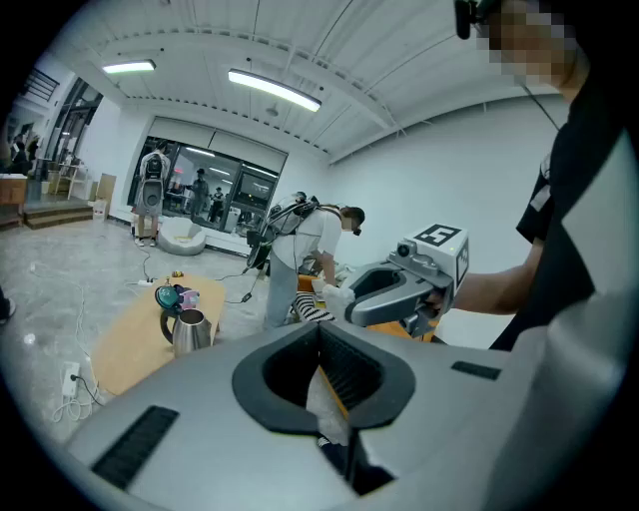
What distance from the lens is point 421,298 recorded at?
0.144 m

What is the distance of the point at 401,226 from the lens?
1.613 metres

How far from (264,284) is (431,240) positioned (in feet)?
7.701

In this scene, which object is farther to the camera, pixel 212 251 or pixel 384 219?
pixel 212 251

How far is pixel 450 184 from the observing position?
3.671 feet

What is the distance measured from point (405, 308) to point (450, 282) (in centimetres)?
6.1

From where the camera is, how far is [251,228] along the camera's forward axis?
11.004ft

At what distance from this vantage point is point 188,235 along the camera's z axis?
2.356 metres

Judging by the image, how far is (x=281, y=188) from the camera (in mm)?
3145

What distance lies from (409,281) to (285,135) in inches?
148.24

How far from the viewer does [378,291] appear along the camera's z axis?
14.8cm

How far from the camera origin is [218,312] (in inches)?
29.43

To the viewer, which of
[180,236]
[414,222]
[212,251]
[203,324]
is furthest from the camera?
[212,251]

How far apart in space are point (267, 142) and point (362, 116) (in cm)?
206.9

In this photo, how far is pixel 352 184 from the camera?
249.1cm

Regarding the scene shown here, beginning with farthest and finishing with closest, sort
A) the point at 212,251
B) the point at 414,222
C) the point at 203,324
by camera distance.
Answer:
the point at 212,251 > the point at 414,222 > the point at 203,324

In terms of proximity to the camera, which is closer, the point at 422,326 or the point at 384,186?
the point at 422,326

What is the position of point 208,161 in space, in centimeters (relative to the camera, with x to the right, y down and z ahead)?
(-246.4, -204.4, 261.4)

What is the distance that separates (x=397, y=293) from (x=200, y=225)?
3.926 meters

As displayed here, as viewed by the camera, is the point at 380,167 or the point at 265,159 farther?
the point at 265,159

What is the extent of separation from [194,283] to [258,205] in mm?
2778

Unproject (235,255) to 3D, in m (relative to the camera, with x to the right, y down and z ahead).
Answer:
(-1.791, 0.054, 2.997)

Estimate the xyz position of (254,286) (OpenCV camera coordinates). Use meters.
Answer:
(-0.939, 0.503, 2.069)
